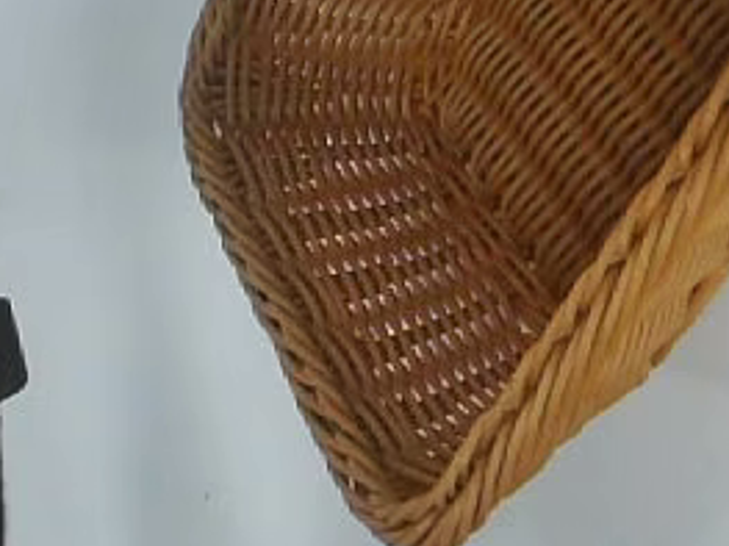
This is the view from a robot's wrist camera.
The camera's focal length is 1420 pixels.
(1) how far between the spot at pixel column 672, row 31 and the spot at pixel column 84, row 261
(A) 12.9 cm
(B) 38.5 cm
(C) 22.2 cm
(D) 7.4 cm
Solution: (B)
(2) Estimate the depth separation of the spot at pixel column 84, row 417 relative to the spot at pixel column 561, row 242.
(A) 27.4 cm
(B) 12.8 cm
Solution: (A)
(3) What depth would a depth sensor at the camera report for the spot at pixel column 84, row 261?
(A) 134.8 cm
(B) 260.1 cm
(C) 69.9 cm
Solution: (C)
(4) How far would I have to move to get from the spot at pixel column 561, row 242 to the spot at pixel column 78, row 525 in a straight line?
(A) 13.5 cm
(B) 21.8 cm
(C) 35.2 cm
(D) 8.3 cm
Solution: (C)
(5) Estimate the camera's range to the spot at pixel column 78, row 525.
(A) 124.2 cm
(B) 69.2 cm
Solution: (B)
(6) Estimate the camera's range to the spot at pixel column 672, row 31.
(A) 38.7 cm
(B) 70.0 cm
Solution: (A)
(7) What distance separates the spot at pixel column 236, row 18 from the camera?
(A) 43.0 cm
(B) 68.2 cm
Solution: (A)
